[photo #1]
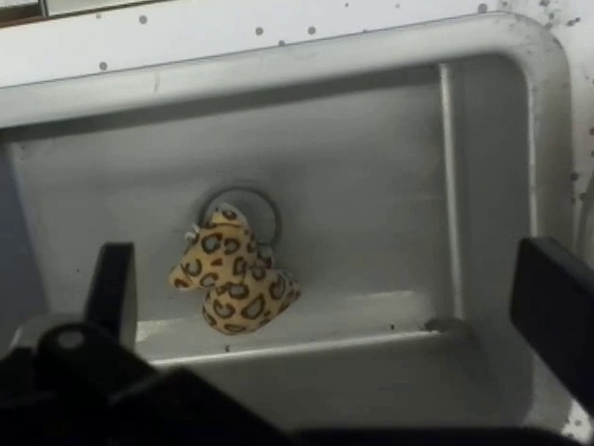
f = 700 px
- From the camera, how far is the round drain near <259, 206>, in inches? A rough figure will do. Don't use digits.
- Fourteen inches
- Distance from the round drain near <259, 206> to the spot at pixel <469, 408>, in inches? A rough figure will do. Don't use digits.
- Five inches
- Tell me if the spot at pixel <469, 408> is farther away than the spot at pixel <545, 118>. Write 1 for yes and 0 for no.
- 1
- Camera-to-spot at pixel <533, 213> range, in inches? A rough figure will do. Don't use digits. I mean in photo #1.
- Eleven inches
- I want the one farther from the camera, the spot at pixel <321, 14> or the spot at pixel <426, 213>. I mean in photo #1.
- The spot at pixel <426, 213>
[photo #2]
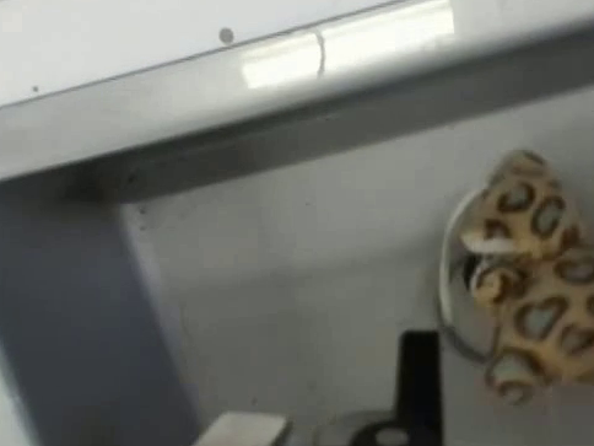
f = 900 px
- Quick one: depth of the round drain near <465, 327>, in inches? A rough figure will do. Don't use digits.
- Eleven inches
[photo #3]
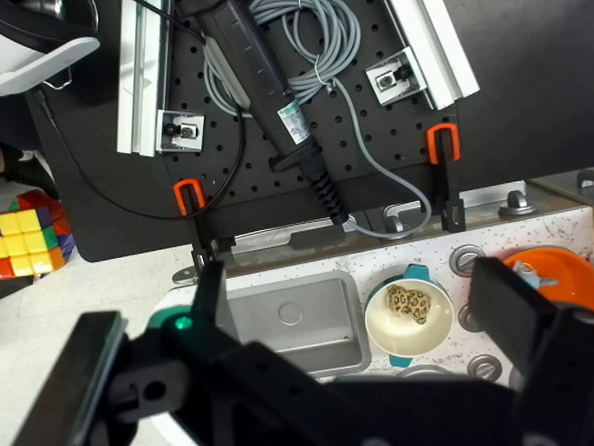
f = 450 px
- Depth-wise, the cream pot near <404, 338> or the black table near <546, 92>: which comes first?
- The black table
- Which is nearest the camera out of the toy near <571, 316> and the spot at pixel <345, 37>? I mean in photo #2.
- The spot at pixel <345, 37>
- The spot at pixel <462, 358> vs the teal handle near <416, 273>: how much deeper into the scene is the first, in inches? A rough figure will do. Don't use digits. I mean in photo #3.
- Four inches
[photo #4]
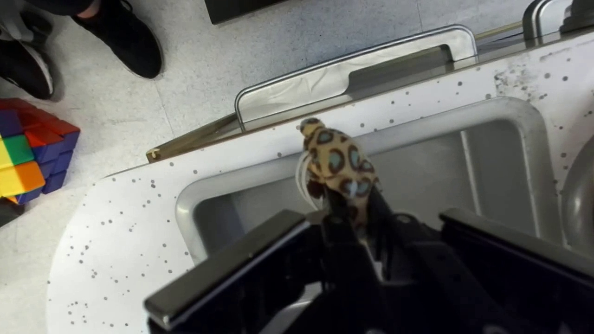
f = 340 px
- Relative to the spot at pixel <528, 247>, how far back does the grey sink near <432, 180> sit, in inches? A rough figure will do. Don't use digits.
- Eight inches
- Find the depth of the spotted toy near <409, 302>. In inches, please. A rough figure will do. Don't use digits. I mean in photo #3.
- Twenty-six inches
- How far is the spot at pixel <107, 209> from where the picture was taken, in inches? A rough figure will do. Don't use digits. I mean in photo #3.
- Twenty-two inches
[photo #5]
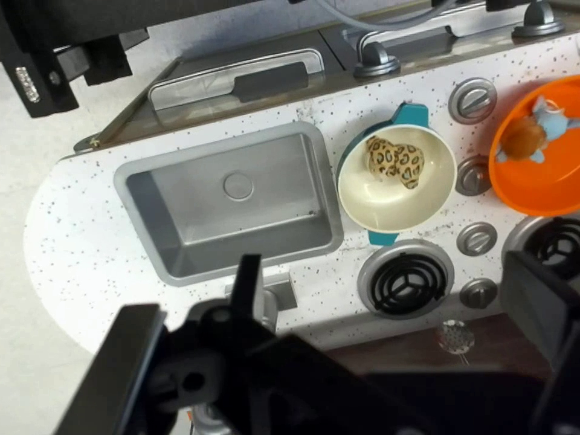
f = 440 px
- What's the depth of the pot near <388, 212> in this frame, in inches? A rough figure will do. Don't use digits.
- Nineteen inches
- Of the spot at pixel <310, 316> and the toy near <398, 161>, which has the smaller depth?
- The toy near <398, 161>
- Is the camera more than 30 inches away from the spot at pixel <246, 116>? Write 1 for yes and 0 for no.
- 0
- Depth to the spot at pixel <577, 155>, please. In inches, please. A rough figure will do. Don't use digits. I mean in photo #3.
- Twenty inches
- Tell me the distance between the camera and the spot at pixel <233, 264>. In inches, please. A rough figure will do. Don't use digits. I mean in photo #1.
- Thirteen inches
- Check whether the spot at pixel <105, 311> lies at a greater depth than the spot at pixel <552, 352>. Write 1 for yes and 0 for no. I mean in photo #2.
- 1
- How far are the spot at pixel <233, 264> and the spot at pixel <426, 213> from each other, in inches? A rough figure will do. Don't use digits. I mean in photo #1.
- Four inches
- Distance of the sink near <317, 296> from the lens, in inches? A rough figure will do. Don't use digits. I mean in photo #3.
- Thirty-two inches
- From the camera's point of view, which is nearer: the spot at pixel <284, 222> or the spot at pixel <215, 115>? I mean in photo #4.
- The spot at pixel <284, 222>
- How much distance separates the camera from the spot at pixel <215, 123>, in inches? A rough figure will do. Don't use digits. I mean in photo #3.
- Twenty inches
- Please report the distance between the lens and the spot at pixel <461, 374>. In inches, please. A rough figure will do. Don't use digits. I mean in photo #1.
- Thirteen inches
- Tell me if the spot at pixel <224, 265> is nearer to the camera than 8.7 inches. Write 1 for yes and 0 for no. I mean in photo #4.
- 1
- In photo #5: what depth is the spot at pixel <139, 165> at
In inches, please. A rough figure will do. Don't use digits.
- Twenty inches
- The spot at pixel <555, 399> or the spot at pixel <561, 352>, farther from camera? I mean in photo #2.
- The spot at pixel <555, 399>
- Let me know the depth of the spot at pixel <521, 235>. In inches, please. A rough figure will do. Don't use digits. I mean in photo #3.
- Twenty-seven inches
